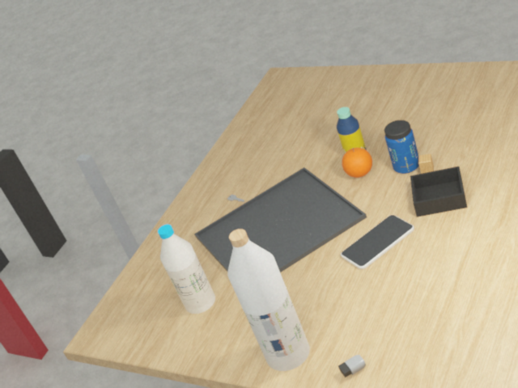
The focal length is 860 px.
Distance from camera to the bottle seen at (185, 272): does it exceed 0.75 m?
Yes
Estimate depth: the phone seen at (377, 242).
1.82 m
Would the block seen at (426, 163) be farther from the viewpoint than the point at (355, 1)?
No
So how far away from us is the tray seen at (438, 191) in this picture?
1.89 m
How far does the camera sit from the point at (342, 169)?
2.07 m
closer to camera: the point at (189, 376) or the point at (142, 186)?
The point at (189, 376)
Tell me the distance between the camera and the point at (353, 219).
1.90 m
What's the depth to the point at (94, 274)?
3.55 m
